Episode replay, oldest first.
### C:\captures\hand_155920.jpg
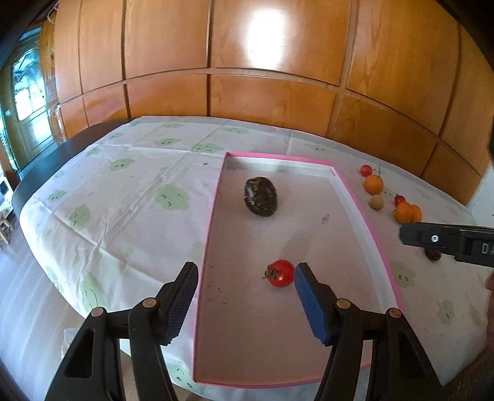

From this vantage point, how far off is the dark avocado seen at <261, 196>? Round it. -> 22 cm.
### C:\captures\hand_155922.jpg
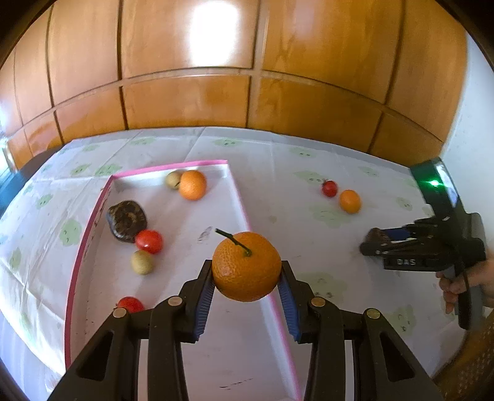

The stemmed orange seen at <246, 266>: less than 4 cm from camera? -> Nope.
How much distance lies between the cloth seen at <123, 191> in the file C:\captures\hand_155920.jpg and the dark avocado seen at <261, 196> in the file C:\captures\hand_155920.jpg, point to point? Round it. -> 22 cm.
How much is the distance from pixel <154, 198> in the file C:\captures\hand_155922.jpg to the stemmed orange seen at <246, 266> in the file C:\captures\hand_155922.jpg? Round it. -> 20 cm.
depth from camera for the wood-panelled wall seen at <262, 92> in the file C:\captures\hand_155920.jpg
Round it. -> 45 cm.
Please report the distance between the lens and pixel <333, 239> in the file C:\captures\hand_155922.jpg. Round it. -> 23 cm.
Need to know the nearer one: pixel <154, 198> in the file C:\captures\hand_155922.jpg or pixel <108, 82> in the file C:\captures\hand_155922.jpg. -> Pixel <154, 198> in the file C:\captures\hand_155922.jpg.
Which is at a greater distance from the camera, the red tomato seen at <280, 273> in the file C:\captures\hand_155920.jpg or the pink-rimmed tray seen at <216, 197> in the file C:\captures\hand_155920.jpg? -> The pink-rimmed tray.
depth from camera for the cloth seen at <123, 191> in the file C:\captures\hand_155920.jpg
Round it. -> 26 cm.
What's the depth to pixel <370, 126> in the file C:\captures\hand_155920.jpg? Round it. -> 42 cm.
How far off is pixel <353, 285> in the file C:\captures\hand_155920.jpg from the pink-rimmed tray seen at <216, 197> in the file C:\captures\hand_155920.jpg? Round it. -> 19 cm.
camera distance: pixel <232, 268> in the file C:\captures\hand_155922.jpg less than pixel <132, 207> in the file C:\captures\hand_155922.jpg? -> Yep.
